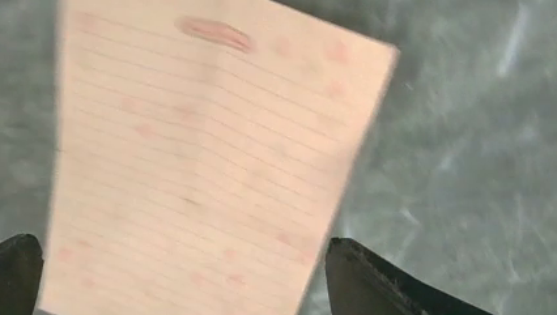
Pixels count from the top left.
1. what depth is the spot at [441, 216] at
In this image, the depth of the spot at [441, 216] is roughly 25.4 cm.
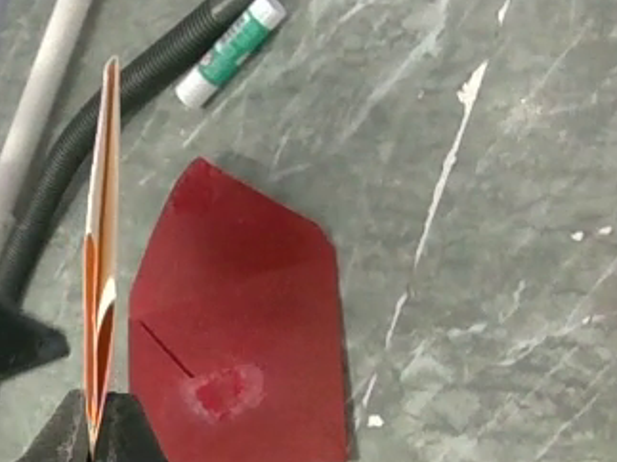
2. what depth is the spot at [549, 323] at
In this image, the depth of the spot at [549, 323] is roughly 36.9 cm.
